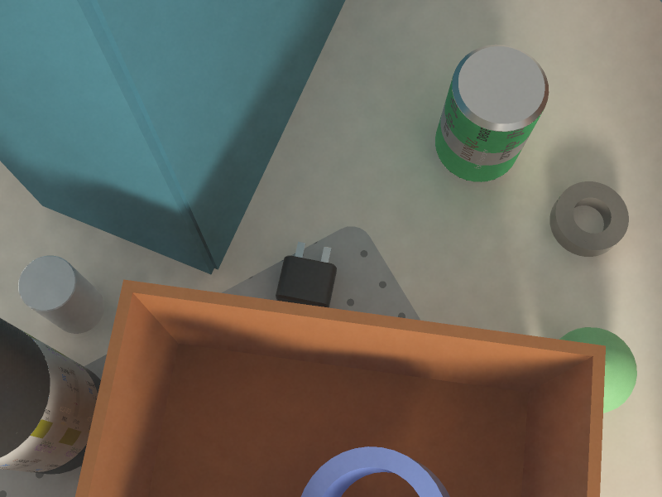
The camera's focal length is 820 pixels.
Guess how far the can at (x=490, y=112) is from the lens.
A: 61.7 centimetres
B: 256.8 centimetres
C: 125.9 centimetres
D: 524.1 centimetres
A

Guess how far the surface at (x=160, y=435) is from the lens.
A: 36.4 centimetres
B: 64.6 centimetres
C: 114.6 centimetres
B

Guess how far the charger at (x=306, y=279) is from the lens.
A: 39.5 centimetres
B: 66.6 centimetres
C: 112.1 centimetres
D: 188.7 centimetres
B

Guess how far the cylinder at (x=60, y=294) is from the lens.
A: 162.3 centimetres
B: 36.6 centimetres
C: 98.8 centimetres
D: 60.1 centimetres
D

